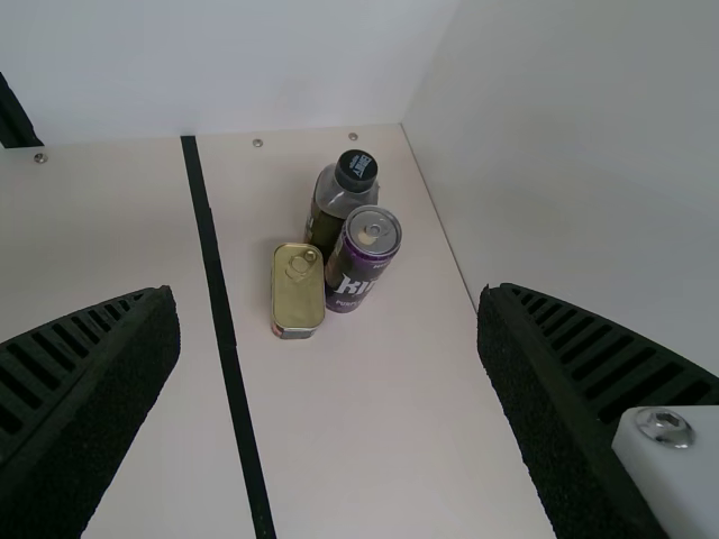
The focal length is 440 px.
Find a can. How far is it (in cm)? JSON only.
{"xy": [371, 238], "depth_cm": 40.8}
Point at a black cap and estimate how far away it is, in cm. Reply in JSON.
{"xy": [355, 171], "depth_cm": 41.7}
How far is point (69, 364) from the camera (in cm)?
7.7
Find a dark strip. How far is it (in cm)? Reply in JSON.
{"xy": [203, 213], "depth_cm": 54.1}
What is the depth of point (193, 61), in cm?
48.4
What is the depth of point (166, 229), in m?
0.520
